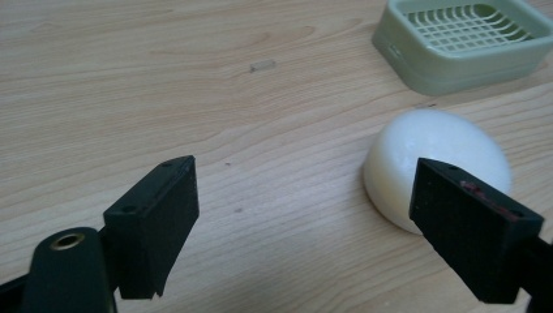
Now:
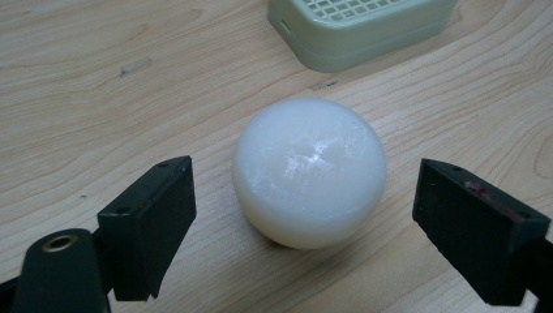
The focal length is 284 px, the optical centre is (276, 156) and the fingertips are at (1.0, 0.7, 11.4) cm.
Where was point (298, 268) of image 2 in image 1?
[414, 250]
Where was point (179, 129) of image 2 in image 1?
[304, 122]
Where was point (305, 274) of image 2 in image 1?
[421, 257]
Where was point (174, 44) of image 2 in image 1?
[293, 52]
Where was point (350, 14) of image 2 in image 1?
[460, 47]
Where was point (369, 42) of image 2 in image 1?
[470, 73]
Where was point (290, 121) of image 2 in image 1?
[427, 126]
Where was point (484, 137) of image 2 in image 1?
out of view
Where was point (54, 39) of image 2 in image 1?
[192, 35]
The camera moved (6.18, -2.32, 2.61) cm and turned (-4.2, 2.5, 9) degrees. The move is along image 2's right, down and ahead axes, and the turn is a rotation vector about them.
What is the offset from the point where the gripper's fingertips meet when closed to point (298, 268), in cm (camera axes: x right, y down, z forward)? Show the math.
Match in image 1: (414, 250)
Lens distortion: small
Corrected for the turn = (414, 250) rotated by (4.2, -2.5, -9) degrees = (407, 205)
Disparity in x = 407 - 298 = 109 px
Pixels from centre = 407 - 276 = 131 px
Depth = (focal length * move right - pixels from centre * move ahead) / disparity = (284 * 6.18 - 131 * 2.61) / 109 = (1755.12 - 341.91) / 109 = 1413.21 / 109 = 13.0 cm
Right of the camera = (x - centre x) * depth / focal length = (298 - 276) * 13.0 / 284 = 1.0 cm
Down from the camera = (y - centre y) * depth / focal length = (268 - 156) * 13.0 / 284 = 5.1 cm
From the fingertips = (right, down, depth) - fingertips = (1.0, 5.1, 13.0) - (1.0, 0.7, 11.4) = (0.0, 4.4, 1.6) cm
Would the fingertips close on that exact spot? no
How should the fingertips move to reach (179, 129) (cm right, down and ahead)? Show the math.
Match in image 1: (304, 122)
Lens distortion: small
Corrected for the turn = (304, 122) rotated by (4.2, -2.5, -9) degrees = (284, 98)
Disparity in x = 284 - 179 = 105 px
Pixels from centre = 284 - 276 = 8 px
Depth = (focal length * move right - pixels from centre * move ahead) / disparity = (284 * 6.18 - 8 * 2.61) / 105 = (1755.12 - 20.88) / 105 = 1734.24 / 105 = 16.5 cm
Right of the camera = (x - centre x) * depth / focal length = (179 - 276) * 16.5 / 284 = -5.6 cm
Down from the camera = (y - centre y) * depth / focal length = (129 - 156) * 16.5 / 284 = -1.6 cm
From the fingertips = (right, down, depth) - fingertips = (-5.6, -1.6, 16.5) - (1.0, 0.7, 11.4) = (-6.6, -2.3, 5.1) cm
Would the fingertips close on that exact spot? no
